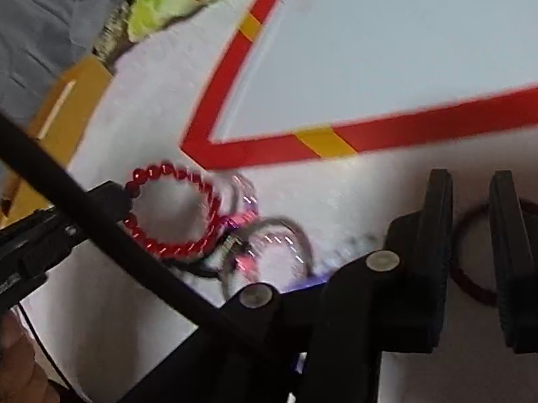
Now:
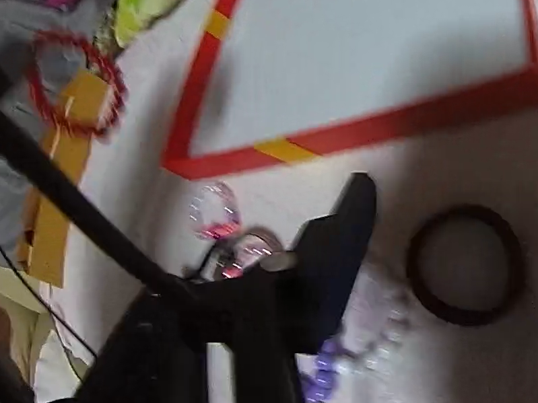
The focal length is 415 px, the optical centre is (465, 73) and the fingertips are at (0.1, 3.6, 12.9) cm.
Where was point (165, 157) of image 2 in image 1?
[183, 142]
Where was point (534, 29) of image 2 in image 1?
out of view
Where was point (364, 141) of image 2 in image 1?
[403, 140]
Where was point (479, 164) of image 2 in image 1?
[518, 164]
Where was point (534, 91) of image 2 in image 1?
out of view
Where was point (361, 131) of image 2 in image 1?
[401, 130]
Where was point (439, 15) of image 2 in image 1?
[481, 36]
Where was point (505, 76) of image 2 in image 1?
out of view
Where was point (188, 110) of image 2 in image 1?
[213, 100]
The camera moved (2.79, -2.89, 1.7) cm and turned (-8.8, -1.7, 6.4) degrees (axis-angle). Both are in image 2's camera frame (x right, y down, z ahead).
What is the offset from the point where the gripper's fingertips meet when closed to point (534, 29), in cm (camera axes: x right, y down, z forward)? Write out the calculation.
In image 1: out of view, so can't triangulate
Estimated depth ≈ 16.2 cm
Right of the camera = (x - centre x) × depth / focal length = (534 - 465) × 16.2 / 415 = 2.7 cm
Down from the camera = (y - centre y) × depth / focal length = (29 - 73) × 16.2 / 415 = -1.7 cm
Offset = (right, down, depth) - fingertips = (2.7, -1.7, 16.2) - (0.1, 3.6, 12.9) = (2.6, -5.3, 3.3) cm
Between the fingers? no
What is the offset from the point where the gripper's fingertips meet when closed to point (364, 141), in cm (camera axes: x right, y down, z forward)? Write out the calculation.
In image 1: (403, 140)
Lens distortion: small
Without the rotation = (403, 140) rotated by (8.8, 1.7, -6.4) degrees = (420, 81)
Shift in y = 81 - 141 = -60 px
Pixels from centre = 81 - 73 = 8 px
Depth = (focal length × move down - pixels from centre × move ahead) / shift = (415 × (-2.89) - 8 × 1.7) / (-60) = (-1199.35 - 13.6) / (-60) = -1212.95 / (-60) = 20.2 cm
Right of the camera ≈ -5.1 cm
Down from the camera ≈ 3.4 cm
Offset = (right, down, depth) - fingertips = (-5.1, 3.4, 20.2) - (0.1, 3.6, 12.9) = (-5.2, -0.2, 7.3) cm
Between the fingers? no
